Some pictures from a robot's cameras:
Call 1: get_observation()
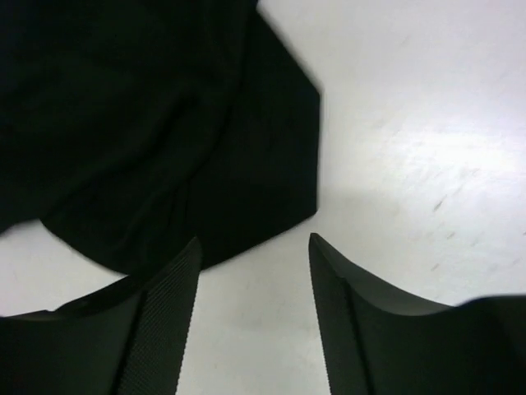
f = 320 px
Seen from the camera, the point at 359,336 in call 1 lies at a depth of 0.072 m.
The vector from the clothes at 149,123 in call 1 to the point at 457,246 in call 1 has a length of 0.248 m.
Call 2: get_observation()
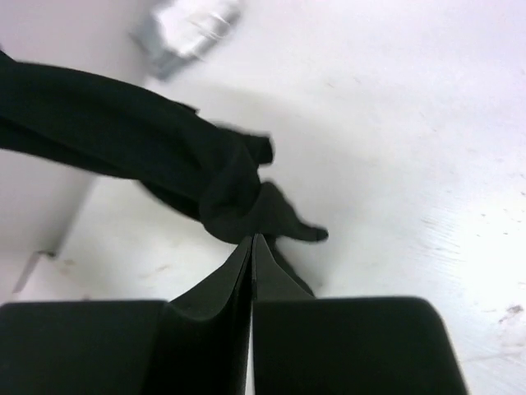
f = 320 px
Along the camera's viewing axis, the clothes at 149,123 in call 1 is 0.269 m out.
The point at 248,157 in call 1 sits 0.246 m from the camera.
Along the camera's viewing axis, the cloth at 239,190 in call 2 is 0.263 m out.
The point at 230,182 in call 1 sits 0.251 m from the camera.
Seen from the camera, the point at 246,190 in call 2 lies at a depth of 0.267 m.
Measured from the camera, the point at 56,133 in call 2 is 0.223 m away.
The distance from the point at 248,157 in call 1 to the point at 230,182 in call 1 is 0.024 m.
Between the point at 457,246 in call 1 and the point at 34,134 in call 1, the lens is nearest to the point at 457,246 in call 1.
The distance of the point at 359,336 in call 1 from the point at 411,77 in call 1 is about 0.196 m.
